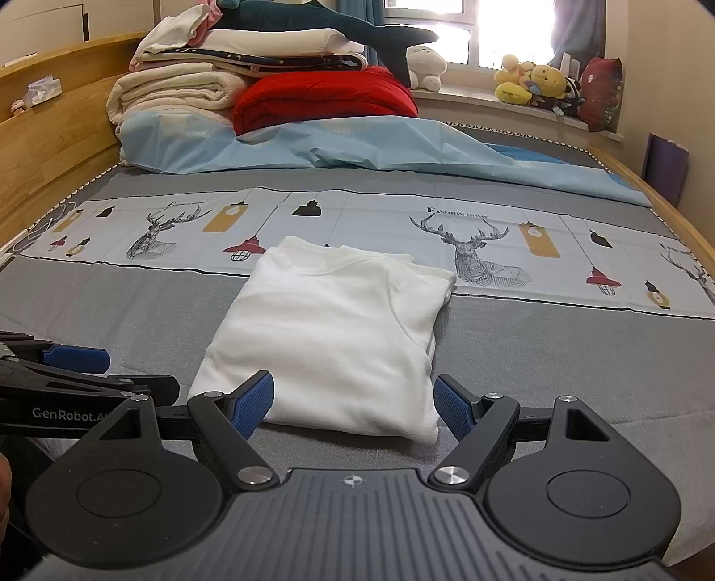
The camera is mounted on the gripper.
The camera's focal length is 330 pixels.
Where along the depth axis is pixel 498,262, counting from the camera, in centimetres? 51.0 centimetres.
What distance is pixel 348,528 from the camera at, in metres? Roughly 0.045 metres from the viewpoint.
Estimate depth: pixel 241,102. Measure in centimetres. It's roughly 86.6 centimetres from the lens.
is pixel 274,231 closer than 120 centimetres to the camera Yes.
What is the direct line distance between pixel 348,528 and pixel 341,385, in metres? roughly 0.248 metres
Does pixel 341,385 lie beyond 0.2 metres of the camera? Yes.
